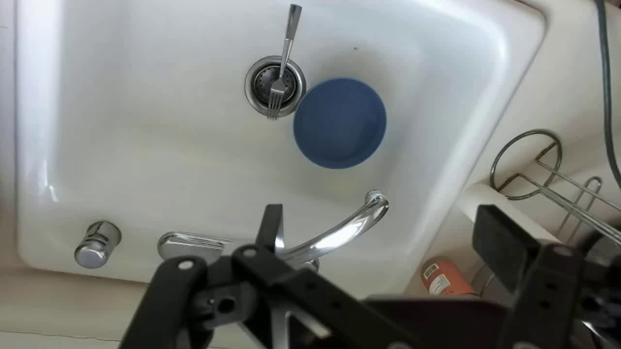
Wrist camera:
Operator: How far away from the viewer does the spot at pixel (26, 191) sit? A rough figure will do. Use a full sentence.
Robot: The spot at pixel (26, 191) has a depth from the camera of 19 inches.
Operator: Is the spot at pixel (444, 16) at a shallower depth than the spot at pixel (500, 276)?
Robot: no
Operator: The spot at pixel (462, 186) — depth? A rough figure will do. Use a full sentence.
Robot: Looking through the camera, the spot at pixel (462, 186) is about 23 inches away.
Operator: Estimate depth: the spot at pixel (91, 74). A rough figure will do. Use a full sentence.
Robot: The picture puts the spot at pixel (91, 74) at a depth of 21 inches.
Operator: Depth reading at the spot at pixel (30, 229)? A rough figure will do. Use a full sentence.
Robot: The z-distance from the camera to the spot at pixel (30, 229) is 20 inches.
